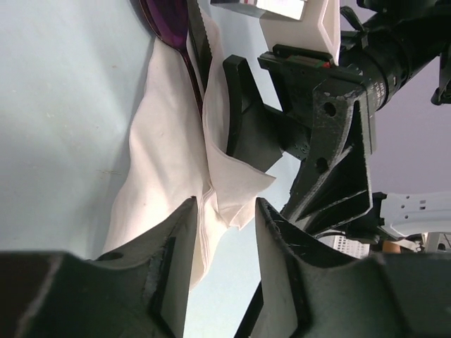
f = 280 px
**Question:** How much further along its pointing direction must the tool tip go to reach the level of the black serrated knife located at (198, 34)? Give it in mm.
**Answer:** About 117 millimetres.

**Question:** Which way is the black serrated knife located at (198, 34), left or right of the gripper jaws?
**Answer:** Left.

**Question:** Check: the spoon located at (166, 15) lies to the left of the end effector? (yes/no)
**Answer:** Yes.

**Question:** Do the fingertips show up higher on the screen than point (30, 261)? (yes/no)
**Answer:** Yes.

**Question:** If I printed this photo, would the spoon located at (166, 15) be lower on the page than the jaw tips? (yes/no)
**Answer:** No.

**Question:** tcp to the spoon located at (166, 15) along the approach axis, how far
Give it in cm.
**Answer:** About 9.2 centimetres.

